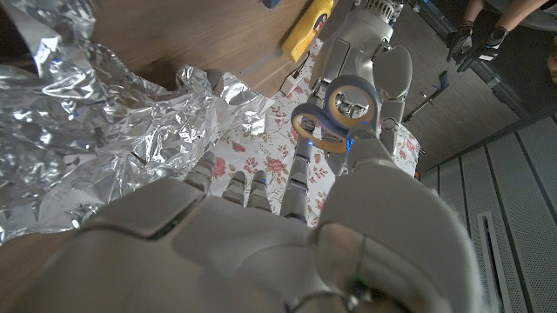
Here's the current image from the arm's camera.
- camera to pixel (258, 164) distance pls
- about 70 cm
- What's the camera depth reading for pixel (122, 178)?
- about 30 cm
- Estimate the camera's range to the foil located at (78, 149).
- about 16 cm
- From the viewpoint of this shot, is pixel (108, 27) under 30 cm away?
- yes
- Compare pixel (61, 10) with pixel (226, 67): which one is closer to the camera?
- pixel (61, 10)
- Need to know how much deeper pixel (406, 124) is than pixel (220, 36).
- about 167 cm
